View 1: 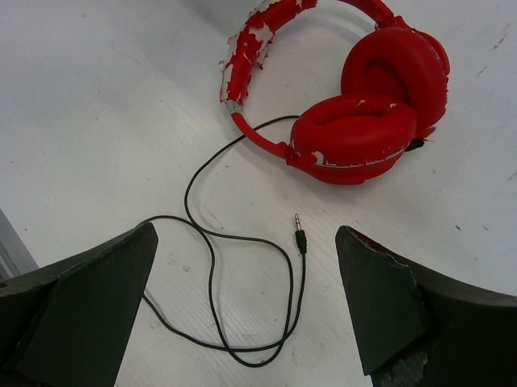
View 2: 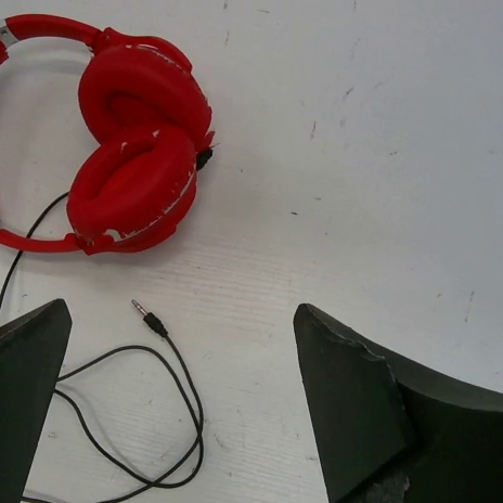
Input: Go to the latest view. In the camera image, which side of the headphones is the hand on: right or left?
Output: Right
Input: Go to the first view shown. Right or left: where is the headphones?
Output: Right
